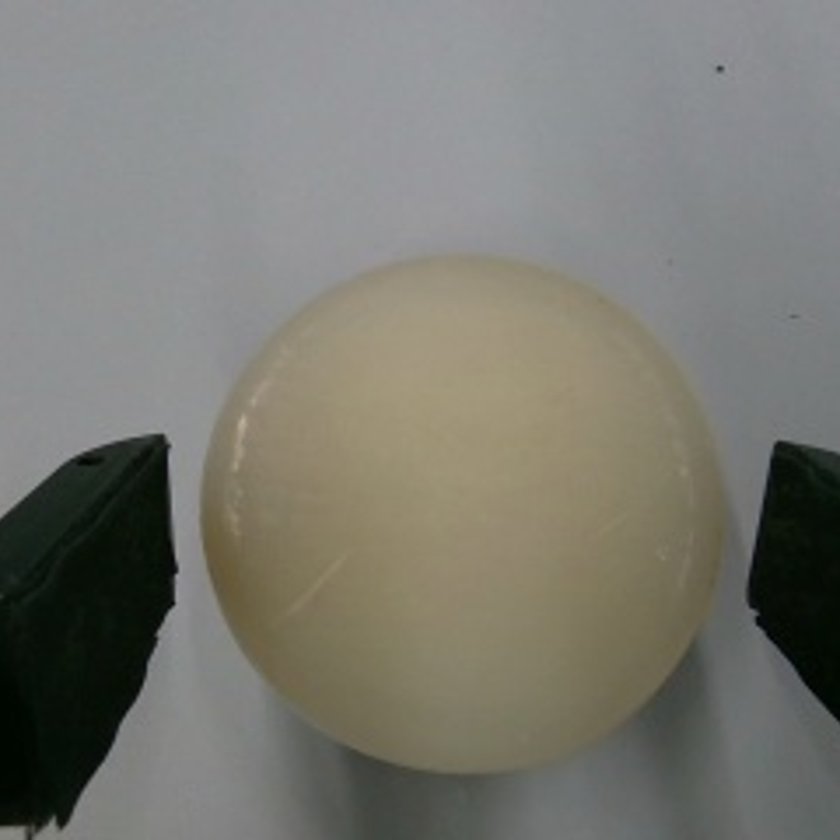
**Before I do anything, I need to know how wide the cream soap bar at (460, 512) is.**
about 0.061 metres

